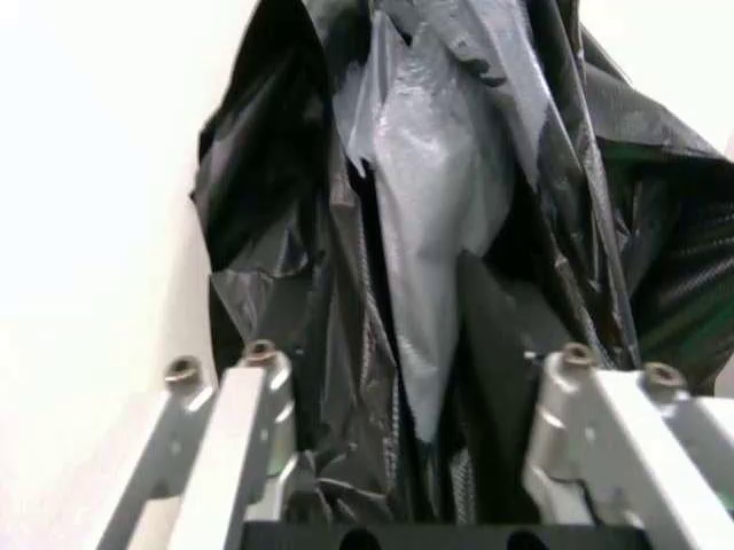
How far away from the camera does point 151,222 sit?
20.2cm

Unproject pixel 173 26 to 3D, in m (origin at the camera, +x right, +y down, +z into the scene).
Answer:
(-0.099, -0.096, 0.189)

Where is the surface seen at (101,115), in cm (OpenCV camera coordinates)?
(-13.2, -6.0, 18.3)

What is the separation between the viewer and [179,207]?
0.207 m

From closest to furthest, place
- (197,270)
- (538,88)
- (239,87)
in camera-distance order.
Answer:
(538,88)
(239,87)
(197,270)

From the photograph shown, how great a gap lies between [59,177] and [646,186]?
0.264 metres

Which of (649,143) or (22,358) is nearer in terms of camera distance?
(649,143)

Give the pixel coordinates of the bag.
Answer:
[459, 229]

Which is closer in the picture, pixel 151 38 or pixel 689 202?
pixel 689 202

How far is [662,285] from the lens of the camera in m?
0.148

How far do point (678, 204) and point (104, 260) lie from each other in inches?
10.49

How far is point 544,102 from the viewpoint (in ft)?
0.409

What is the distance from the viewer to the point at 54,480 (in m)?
0.205

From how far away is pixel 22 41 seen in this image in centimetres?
16.5

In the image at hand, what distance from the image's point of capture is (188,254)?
21.3 centimetres

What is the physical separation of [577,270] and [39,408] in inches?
10.21

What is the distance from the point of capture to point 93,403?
0.675 feet

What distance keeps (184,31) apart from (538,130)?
177 mm
